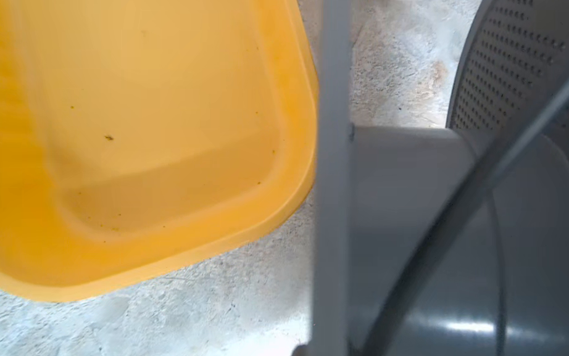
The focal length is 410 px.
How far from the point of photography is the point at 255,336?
0.250m

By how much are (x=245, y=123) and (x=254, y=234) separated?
0.265 ft

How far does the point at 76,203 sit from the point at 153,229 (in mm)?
44

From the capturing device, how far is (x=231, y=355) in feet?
0.820

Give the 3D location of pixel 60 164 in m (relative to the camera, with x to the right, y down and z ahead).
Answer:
(-0.123, -0.009, 0.243)

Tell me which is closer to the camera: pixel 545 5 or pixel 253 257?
pixel 545 5

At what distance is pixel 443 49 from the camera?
251 millimetres

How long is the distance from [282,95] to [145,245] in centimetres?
10.5

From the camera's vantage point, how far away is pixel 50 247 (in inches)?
8.59

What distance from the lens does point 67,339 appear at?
0.248 meters

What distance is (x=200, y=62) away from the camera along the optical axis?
244 millimetres

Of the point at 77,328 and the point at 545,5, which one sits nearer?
the point at 545,5

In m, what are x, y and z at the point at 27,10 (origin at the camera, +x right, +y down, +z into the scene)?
(-0.146, -0.091, 0.241)

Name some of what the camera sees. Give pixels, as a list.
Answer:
- hub [451, 278]

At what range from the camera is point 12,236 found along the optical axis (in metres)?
0.203

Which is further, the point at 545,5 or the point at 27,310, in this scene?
the point at 27,310

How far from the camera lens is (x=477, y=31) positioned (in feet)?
0.467

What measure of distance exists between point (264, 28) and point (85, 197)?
13.4 cm
